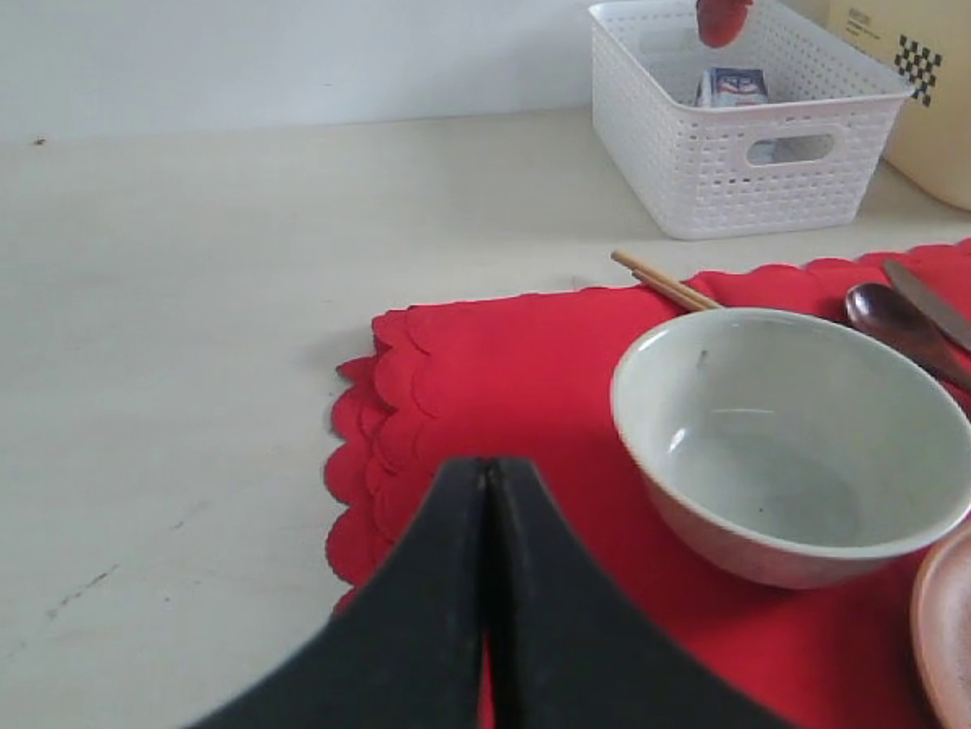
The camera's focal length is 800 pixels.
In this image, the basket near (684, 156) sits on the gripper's right.
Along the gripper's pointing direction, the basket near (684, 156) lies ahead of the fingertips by 0.37 m.
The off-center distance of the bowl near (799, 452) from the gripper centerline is 0.13 m right.
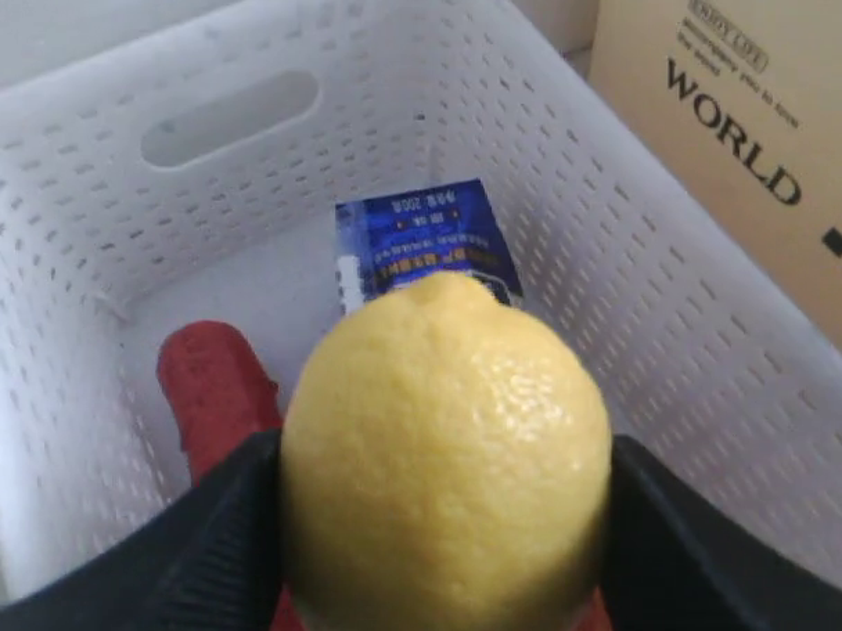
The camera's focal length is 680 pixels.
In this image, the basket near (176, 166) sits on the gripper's left.
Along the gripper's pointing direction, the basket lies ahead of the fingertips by 0.10 m.
